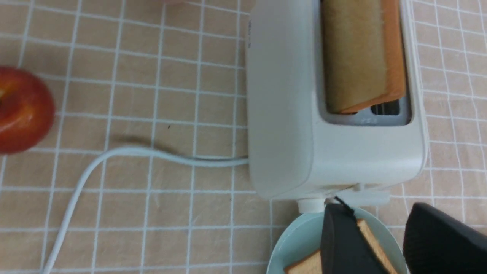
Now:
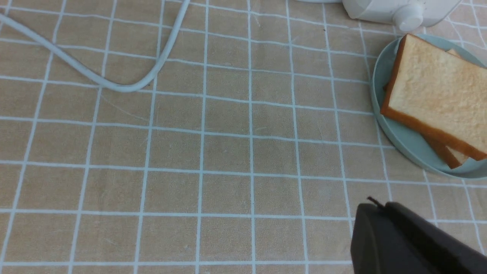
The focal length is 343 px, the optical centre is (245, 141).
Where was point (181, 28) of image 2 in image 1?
[69, 228]
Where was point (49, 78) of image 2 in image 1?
out of view
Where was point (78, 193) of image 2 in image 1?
out of view
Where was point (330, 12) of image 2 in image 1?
[240, 174]
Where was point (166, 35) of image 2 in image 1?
[52, 239]
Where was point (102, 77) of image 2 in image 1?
out of view
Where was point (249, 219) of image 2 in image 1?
out of view
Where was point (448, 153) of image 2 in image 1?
out of view
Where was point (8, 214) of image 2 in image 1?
out of view
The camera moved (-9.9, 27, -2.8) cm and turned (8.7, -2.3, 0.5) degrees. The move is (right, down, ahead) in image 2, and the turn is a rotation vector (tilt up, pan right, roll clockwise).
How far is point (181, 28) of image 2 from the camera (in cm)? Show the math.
In image 1: (69, 228)
Lens distortion: small
With the camera's turn undone = (69, 228) rotated by (-8.7, 2.3, -0.5) degrees = (78, 285)
Shift in y = 285 - 28 = 257 px
Pixels from centre = 285 - 141 = 144 px
Depth = (focal length * move down - pixels from centre * move ahead) / shift = (343 * 27 - 144 * (-2.8)) / 257 = (9261 - (-403.2)) / 257 = 9664.2 / 257 = 37.6 cm
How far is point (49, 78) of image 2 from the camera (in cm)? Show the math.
In image 1: out of view, so can't triangulate
Estimated depth ≈ 32.4 cm
